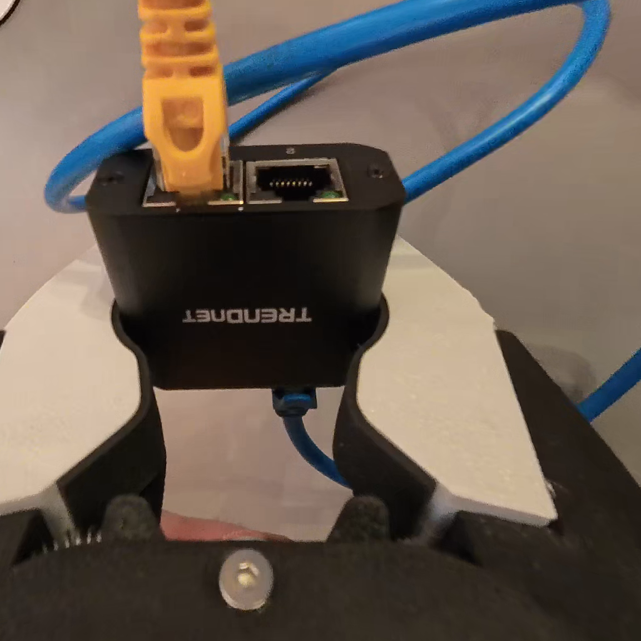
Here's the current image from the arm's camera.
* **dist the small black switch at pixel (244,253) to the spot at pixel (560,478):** 5.7 centimeters
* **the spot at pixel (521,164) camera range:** 19.4 centimeters
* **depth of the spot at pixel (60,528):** 6.2 centimeters
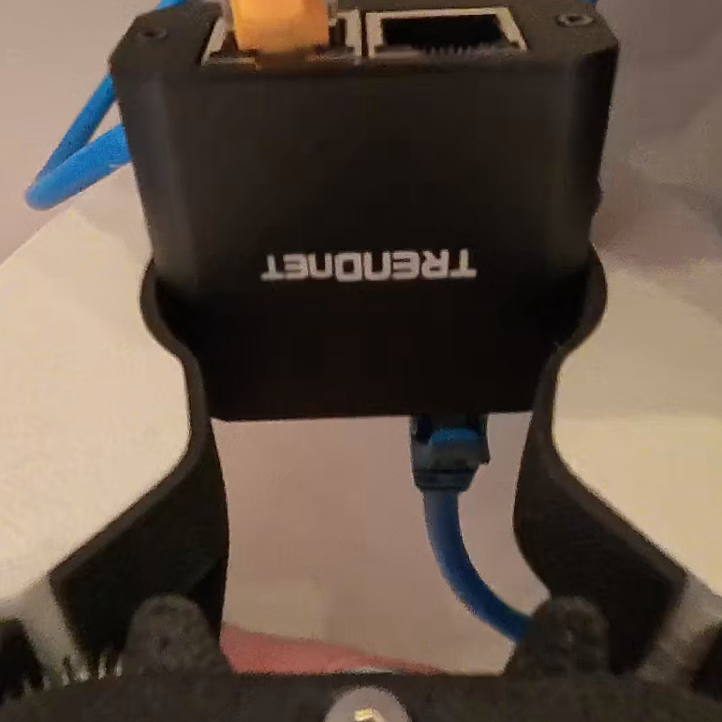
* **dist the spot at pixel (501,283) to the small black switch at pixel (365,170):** 2.3 centimeters
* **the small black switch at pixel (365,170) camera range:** 8.0 centimeters
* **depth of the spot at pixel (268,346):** 9.7 centimeters
